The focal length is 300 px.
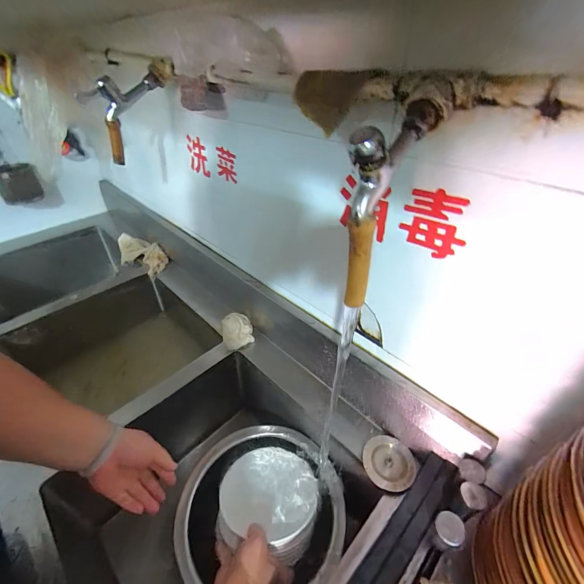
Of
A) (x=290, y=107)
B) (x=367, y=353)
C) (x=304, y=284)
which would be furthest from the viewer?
(x=304, y=284)

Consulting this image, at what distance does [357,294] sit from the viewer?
300mm

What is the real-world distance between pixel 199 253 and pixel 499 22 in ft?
2.374

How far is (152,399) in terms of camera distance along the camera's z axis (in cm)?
61.5

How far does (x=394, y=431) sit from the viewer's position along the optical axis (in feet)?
1.732

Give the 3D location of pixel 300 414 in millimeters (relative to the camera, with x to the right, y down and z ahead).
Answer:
(16, 245, 616)

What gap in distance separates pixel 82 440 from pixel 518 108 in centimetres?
59.8

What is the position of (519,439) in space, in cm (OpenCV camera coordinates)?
(29.8, 19.2, 40.3)

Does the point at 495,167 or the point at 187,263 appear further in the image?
the point at 187,263

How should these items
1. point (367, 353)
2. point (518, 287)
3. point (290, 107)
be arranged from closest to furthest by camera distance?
point (518, 287), point (290, 107), point (367, 353)

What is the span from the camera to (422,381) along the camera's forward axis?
1.563 ft

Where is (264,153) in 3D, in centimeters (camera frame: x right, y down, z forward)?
(-4.7, -23.4, 51.1)

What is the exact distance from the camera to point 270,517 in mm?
543

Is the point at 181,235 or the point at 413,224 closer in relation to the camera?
the point at 413,224

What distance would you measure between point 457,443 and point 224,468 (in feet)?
1.410

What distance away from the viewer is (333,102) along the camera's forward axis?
349mm

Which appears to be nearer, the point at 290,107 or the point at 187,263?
the point at 290,107

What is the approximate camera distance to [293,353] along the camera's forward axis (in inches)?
27.24

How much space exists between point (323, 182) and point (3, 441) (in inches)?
20.30

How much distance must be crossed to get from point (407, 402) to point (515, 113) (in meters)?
0.399

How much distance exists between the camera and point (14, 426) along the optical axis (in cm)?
35.7

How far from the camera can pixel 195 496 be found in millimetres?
572

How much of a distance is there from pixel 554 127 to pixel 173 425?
0.893m
